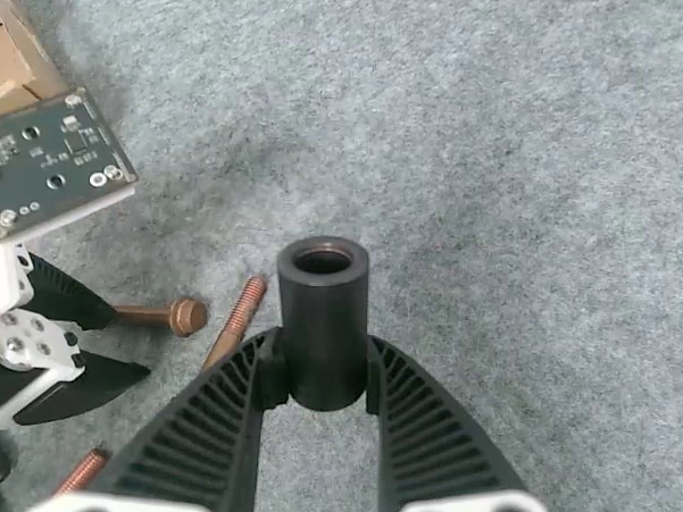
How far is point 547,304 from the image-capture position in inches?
8.68

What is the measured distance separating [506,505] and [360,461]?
14.8cm

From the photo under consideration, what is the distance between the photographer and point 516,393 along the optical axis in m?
0.210

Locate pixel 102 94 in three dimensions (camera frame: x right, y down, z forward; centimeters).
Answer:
(-15.3, -10.3, 33.1)

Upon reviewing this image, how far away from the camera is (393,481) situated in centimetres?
8.4

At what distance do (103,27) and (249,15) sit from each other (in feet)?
0.359

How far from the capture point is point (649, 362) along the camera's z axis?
20.3 cm

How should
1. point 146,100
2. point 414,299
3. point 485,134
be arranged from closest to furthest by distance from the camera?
point 414,299
point 485,134
point 146,100

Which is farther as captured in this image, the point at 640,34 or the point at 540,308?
the point at 640,34

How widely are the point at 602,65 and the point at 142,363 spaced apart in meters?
0.271

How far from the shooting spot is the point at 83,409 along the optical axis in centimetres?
20.7

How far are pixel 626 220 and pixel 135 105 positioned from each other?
0.917ft

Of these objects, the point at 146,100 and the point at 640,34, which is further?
the point at 146,100

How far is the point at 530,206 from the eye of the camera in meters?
0.239

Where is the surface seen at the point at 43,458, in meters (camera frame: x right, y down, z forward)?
(-0.141, 0.096, 0.245)

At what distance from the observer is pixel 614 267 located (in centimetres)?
22.0

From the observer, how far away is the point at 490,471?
84mm
